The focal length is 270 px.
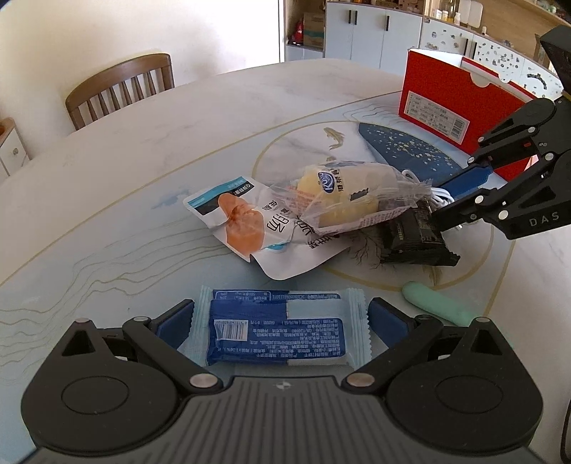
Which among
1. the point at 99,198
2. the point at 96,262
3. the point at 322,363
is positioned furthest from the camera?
the point at 99,198

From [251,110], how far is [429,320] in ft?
1.138

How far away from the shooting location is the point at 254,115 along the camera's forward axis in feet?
1.092

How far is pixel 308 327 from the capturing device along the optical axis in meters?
0.131

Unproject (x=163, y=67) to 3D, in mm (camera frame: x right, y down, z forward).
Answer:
(-467, -672, 824)

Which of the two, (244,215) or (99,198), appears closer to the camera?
(244,215)

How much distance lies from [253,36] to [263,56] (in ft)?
0.440

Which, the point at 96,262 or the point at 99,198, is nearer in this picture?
the point at 96,262

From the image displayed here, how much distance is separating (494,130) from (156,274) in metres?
0.290

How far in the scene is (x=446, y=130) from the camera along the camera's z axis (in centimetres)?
29.8

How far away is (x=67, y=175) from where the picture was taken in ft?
0.880

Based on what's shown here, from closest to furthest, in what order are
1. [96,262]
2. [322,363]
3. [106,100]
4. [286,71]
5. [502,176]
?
[322,363]
[96,262]
[502,176]
[286,71]
[106,100]

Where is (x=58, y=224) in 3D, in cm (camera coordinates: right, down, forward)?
(-23.6, -1.4, 20.8)

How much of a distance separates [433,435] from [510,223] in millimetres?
135

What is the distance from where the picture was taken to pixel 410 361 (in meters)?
0.065

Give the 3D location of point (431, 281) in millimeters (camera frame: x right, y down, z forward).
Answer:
(105, 31, 166)

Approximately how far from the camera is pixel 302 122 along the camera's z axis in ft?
1.039

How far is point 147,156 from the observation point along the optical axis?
0.277 m

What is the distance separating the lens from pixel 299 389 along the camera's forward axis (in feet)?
0.184

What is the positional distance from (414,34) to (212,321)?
7.582 ft

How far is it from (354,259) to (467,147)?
0.264 m

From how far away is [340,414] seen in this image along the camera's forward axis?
4.7 cm
